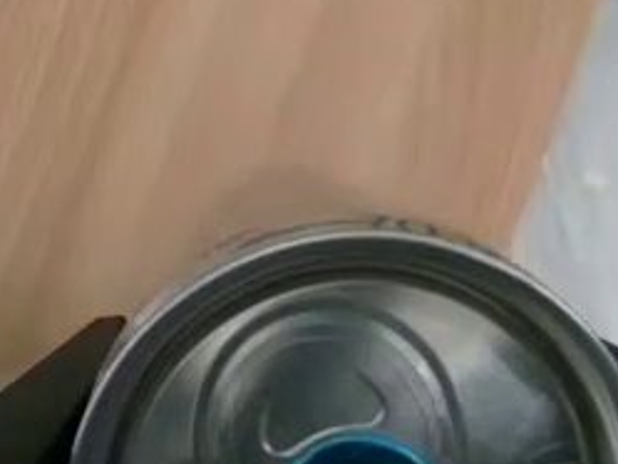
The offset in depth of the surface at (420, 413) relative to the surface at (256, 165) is -0.179 metres.
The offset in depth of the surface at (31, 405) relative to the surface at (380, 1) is -0.175 metres.
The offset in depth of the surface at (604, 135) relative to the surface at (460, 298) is 0.220 metres.
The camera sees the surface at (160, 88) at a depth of 0.255 metres.
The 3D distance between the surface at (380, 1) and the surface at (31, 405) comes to 0.203 metres.
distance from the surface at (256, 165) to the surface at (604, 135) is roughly 0.129 metres
